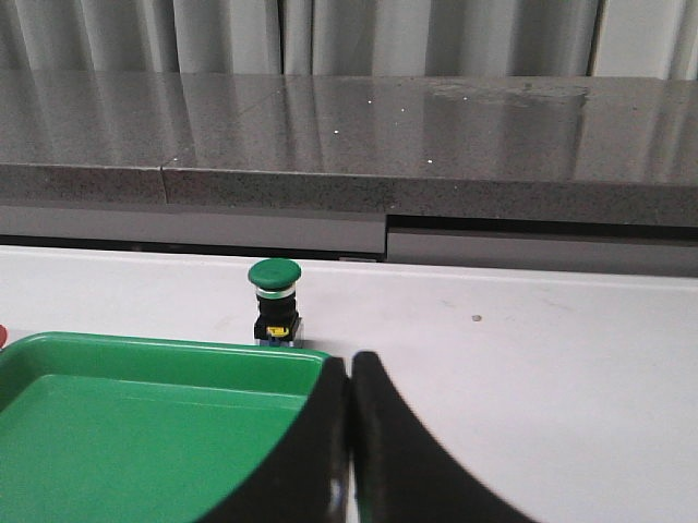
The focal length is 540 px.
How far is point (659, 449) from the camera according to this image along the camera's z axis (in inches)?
13.26

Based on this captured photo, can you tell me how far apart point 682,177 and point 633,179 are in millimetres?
49

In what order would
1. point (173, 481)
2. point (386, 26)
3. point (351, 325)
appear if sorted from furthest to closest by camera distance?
point (386, 26)
point (351, 325)
point (173, 481)

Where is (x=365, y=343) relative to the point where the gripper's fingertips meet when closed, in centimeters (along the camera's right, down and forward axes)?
(1.3, 4.5, 31.8)

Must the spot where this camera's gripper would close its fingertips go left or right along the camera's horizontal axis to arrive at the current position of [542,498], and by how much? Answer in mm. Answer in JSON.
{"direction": "right", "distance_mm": 108}

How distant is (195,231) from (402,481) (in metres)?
0.539

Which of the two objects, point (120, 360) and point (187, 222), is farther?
point (187, 222)

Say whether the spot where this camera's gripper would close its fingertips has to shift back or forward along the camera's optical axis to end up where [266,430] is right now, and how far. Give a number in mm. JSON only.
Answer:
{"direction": "forward", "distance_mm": 234}

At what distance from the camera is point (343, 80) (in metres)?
0.967

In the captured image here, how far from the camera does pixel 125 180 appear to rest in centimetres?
54.4

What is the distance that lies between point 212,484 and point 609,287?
39.3 cm

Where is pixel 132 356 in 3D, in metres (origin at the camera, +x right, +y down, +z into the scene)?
(-0.155, 0.079, 0.393)

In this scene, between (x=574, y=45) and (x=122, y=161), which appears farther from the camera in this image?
(x=574, y=45)

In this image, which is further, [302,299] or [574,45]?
[574,45]

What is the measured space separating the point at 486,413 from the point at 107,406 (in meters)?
0.259

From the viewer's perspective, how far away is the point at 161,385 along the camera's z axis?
0.391 m

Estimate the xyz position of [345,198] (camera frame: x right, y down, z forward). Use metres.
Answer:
(0.000, -0.049, 0.522)

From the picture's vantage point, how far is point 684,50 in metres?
0.925

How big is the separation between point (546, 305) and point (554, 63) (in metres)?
0.651

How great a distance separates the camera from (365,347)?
432 mm

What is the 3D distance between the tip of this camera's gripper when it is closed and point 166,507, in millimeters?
236

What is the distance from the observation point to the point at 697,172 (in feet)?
1.660

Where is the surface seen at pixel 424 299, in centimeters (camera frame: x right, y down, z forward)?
(7.3, 4.6, 49.3)

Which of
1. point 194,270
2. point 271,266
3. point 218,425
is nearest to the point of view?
point 218,425

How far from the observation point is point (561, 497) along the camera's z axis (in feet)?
1.004

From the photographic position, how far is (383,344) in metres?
0.433

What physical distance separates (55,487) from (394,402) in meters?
0.303
